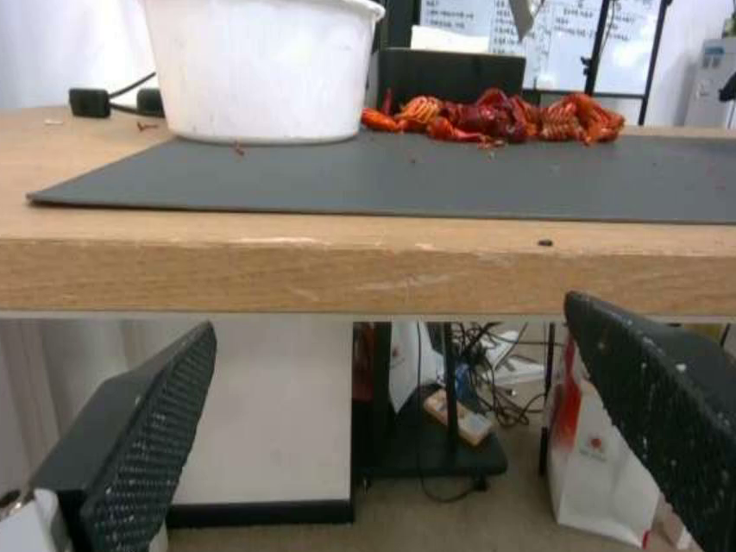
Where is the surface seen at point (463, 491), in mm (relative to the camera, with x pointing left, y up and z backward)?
(-262, -443, -1149)

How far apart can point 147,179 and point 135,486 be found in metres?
0.184

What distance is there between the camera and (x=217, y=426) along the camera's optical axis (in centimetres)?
95.1

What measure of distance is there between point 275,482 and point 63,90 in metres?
0.762

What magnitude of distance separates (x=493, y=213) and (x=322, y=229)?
84 millimetres

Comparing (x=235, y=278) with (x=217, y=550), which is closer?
(x=235, y=278)

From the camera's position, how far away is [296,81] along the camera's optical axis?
33.4cm

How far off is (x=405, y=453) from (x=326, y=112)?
930 mm

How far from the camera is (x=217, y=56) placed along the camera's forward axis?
0.317 meters

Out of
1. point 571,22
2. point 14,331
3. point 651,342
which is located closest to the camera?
point 651,342

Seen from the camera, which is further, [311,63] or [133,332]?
[133,332]

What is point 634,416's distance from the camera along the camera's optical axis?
9.4cm

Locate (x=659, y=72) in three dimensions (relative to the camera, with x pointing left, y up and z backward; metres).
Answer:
(-1.826, 0.960, -2.681)

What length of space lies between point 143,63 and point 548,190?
2.482ft

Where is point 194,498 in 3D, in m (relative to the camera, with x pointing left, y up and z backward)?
(0.425, -0.410, -0.997)

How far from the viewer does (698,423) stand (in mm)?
76

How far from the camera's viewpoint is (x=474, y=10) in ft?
7.624

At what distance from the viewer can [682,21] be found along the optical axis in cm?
260.3

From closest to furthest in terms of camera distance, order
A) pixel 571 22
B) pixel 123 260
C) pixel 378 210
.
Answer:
pixel 123 260 → pixel 378 210 → pixel 571 22

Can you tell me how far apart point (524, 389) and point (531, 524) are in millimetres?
508

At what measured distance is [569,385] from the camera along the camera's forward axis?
1.042 m

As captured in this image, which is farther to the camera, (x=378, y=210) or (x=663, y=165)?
(x=663, y=165)

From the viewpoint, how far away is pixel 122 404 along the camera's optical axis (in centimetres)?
8.0
